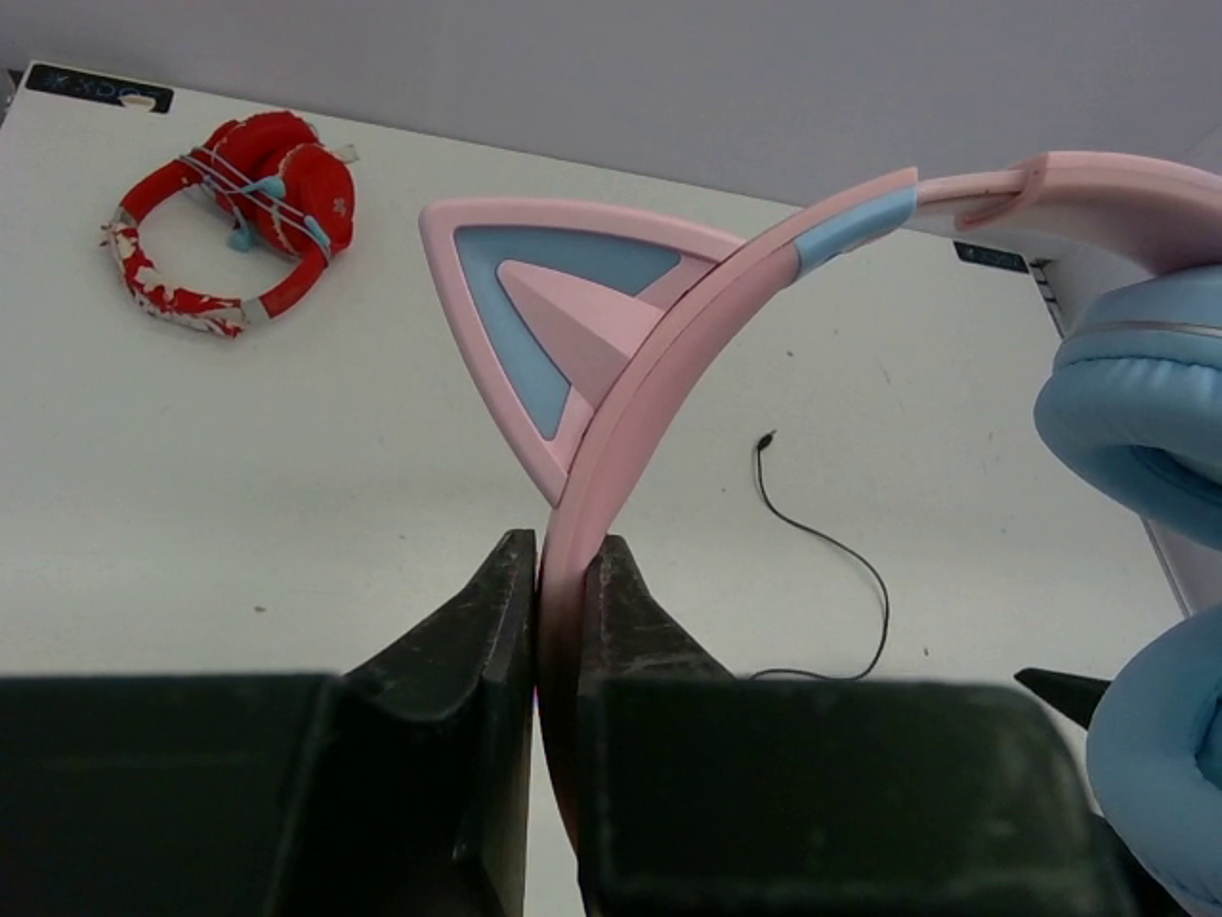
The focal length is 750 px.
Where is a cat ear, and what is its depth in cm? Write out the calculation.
Location: (554, 287)
Edge pixels: (423, 212), (630, 359)
Apparent size = √((630 - 423)² + (359 - 212)²) = 254 px
Real size ≈ 4.1 cm
Distance from the camera = focal length × real size / apparent size = 750 × 4.1 / 254 = 12.1 cm
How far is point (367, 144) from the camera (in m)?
0.717
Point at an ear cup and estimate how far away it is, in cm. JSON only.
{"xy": [1131, 400], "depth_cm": 13.6}
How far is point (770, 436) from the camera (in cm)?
69.2
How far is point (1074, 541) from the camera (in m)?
0.743
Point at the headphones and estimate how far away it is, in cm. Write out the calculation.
Location: (264, 167)
Edge pixels: (136, 299), (340, 158)
Apparent size = √((340 - 136)² + (299 - 158)²) = 248 px
Real size ≈ 19.3 cm
Distance from the camera = focal length × real size / apparent size = 750 × 19.3 / 248 = 58.4 cm
